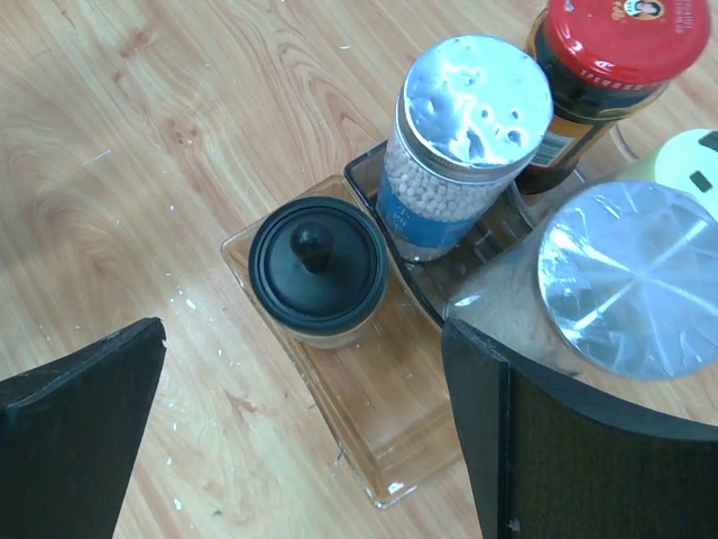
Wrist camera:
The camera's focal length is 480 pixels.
**Question:** What is the depth value of pixel (397,72)?
**Answer:** about 35.7 cm

**Question:** Nearer to camera: pixel (574,502), or pixel (199,416)?
**Answer:** pixel (574,502)

**Question:** Give an estimate of the distance between pixel (574,502) and pixel (673,298).
**Answer:** about 11.7 cm

**Question:** If you measured straight from pixel (683,401) to pixel (397,72) with a ruler, what would you get?
**Answer:** about 28.9 cm

**Question:** Who's closer to the camera, pixel (673,298) or pixel (491,236)?
**Answer:** pixel (673,298)

